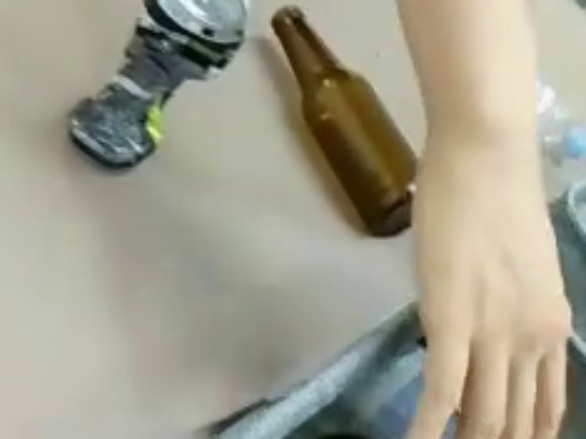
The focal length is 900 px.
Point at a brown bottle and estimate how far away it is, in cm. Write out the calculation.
Position in the image: (362, 143)
Edges: (315, 135), (377, 99)
Size in pixels = √((377 - 315)² + (135 - 99)²) = 72 px
Real size ≈ 5.1 cm
Distance = focal length × real size / size in pixels = 900 × 5.1 / 72 = 63.8 cm
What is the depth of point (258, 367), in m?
0.490
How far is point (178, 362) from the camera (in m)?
0.460
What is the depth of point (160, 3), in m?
0.429
